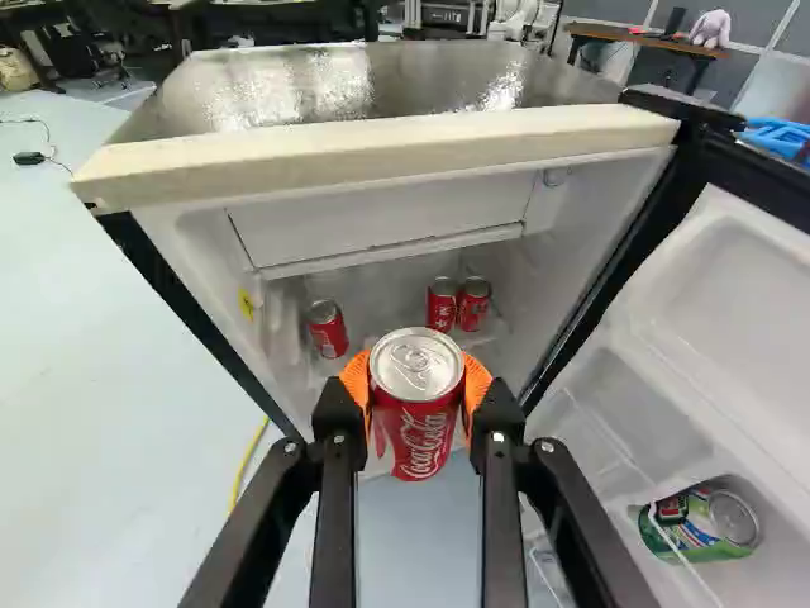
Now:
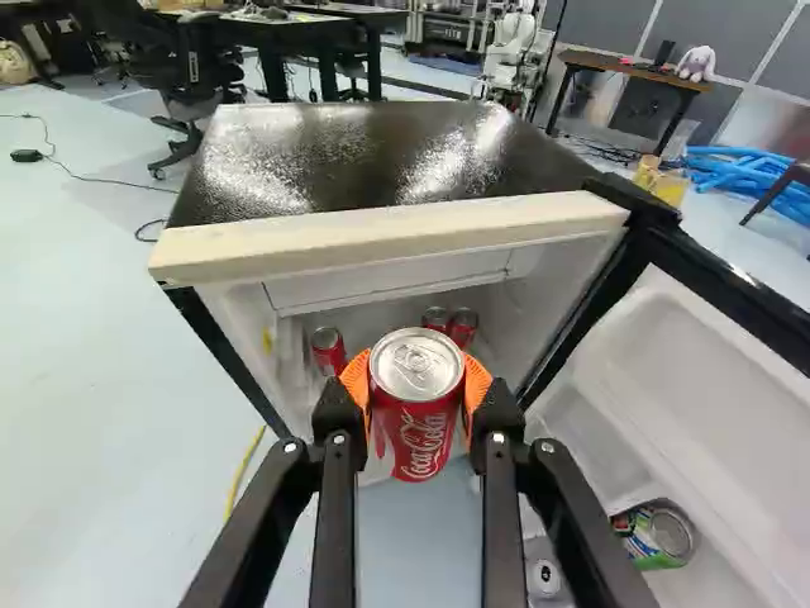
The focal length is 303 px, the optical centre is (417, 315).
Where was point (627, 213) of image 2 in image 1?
[675, 124]
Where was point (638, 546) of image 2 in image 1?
[693, 534]
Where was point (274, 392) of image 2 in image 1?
[259, 365]
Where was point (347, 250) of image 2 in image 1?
[326, 162]
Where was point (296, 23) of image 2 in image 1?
[290, 3]
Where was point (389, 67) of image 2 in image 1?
hidden
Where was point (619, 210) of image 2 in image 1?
[666, 121]
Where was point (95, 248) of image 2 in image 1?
[96, 244]
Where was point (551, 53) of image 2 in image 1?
[555, 29]
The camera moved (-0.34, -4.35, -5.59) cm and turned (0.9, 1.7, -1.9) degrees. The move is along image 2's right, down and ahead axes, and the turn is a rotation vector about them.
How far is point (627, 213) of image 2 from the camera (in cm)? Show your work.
Match in image 1: (675, 124)
Lens distortion: too large to triangulate
Depth by eye ≈ 31.1 cm
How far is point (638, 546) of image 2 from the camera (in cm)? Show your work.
Match in image 1: (693, 534)
Lens distortion: too large to triangulate
Depth by eye ≈ 35.5 cm
